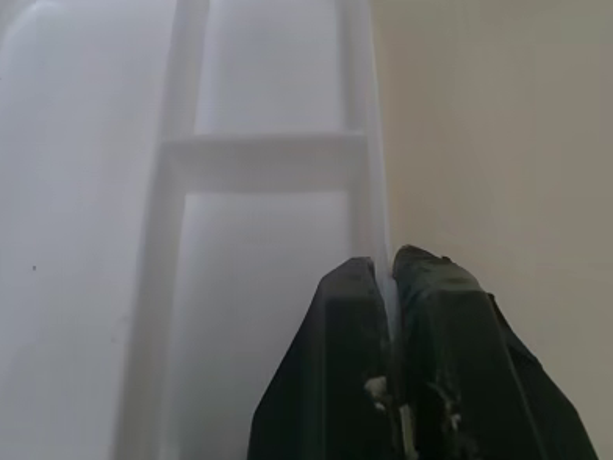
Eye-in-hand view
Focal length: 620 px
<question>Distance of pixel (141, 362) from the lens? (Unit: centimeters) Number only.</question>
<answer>10.4</answer>
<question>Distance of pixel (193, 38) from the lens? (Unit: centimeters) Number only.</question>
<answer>14.0</answer>
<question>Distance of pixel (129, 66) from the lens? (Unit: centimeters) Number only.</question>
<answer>13.8</answer>
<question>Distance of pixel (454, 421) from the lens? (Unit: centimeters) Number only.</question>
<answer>6.1</answer>
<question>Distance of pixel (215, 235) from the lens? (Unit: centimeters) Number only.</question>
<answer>11.6</answer>
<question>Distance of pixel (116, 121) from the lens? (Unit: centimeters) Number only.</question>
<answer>13.1</answer>
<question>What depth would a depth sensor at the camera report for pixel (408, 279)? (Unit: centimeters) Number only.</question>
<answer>8.3</answer>
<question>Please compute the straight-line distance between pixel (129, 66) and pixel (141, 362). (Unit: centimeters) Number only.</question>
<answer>6.9</answer>
